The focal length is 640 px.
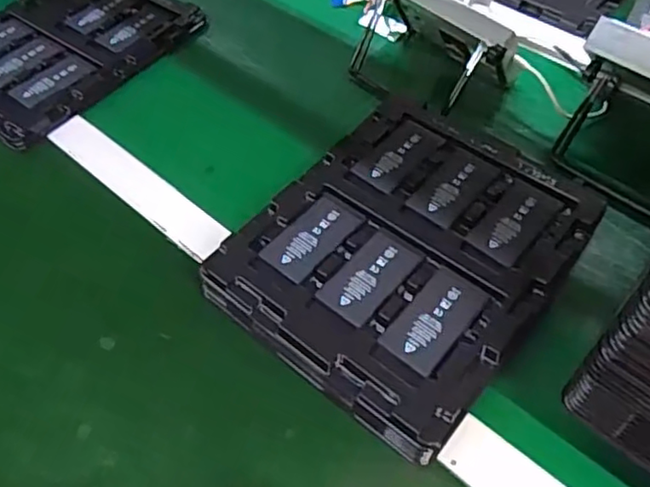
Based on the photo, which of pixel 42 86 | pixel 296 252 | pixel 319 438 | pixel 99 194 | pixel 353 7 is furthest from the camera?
pixel 353 7

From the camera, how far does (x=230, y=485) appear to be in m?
0.458

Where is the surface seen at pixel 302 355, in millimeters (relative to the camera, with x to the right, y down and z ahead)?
(-16, 79, 468)

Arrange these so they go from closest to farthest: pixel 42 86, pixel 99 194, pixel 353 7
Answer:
pixel 99 194 < pixel 42 86 < pixel 353 7

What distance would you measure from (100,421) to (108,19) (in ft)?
1.614

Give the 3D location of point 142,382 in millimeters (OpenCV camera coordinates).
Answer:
(-137, 104, 490)

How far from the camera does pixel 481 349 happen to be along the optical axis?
46.9cm

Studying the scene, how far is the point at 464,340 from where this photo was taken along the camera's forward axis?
1.554 ft

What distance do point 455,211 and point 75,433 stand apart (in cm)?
34.1

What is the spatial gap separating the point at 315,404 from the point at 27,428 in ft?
0.686

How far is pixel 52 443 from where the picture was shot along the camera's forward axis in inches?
18.24

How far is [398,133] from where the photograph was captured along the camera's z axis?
1.973ft

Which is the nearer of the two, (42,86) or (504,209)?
(504,209)

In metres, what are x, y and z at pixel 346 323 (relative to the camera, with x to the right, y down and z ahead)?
(0.015, 0.058, 0.481)

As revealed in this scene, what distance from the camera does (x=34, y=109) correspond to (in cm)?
64.6

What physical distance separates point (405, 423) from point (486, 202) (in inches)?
8.28

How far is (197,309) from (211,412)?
3.26 inches

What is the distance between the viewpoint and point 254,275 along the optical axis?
49.8cm

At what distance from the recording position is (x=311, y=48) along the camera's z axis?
729 mm

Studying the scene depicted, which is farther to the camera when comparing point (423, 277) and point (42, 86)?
point (42, 86)

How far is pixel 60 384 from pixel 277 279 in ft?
0.592

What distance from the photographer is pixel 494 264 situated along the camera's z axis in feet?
1.694

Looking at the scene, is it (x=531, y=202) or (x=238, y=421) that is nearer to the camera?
(x=238, y=421)
